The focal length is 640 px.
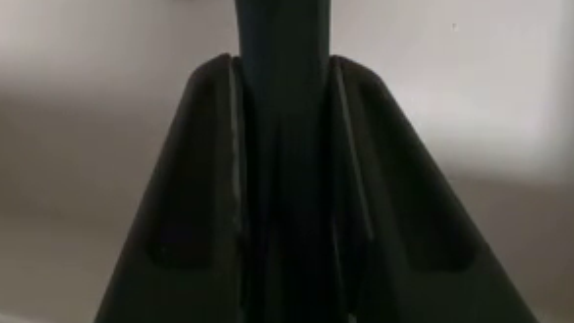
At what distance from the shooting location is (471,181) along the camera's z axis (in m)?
0.353

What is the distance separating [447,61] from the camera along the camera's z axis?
34.5 centimetres

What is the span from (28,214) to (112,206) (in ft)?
0.142

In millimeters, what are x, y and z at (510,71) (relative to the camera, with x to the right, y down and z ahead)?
(118, -48, 347)

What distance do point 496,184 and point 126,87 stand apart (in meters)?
0.204

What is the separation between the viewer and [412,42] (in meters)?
0.342

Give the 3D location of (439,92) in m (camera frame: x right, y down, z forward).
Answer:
(0.081, -0.037, 0.347)

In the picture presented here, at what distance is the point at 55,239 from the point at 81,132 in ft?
0.211

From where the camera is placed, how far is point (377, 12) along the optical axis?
0.340m

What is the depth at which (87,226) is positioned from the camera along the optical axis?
332mm

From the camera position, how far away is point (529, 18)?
34.1 cm

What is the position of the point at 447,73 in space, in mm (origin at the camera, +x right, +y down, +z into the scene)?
(85, -47, 346)

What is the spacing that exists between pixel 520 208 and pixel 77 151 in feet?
0.777

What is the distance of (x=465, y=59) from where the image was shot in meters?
0.345

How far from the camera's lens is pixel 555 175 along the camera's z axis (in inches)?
13.90

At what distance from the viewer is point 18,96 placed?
332 mm
